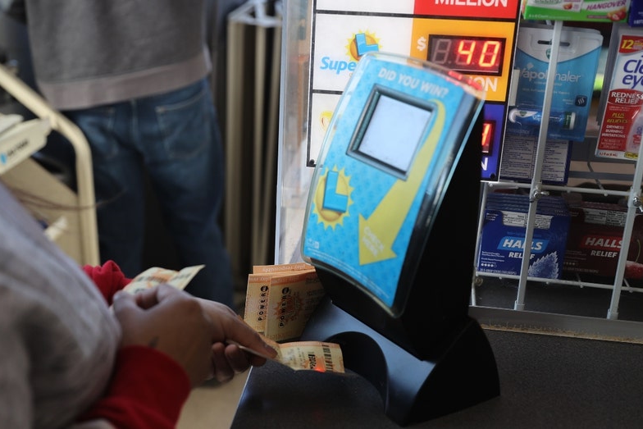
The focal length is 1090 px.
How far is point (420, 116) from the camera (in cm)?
88.0
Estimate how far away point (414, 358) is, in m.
0.921
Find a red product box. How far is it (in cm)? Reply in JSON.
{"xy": [606, 240], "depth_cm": 106.1}
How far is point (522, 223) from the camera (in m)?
1.067
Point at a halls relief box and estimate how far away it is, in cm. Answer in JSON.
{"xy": [514, 235], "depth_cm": 107.1}
